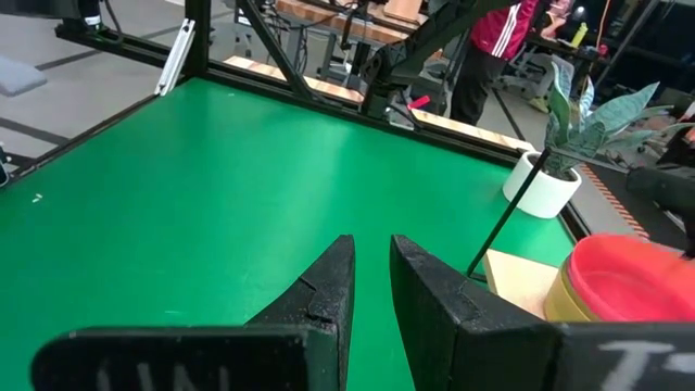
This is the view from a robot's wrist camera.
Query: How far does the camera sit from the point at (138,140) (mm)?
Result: 460 millimeters
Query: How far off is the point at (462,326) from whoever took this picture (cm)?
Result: 6.1 centimeters
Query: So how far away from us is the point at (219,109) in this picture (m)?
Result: 0.581 meters
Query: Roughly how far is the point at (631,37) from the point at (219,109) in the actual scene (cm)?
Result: 374.2 centimeters
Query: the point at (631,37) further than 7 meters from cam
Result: no
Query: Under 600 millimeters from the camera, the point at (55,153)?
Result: yes
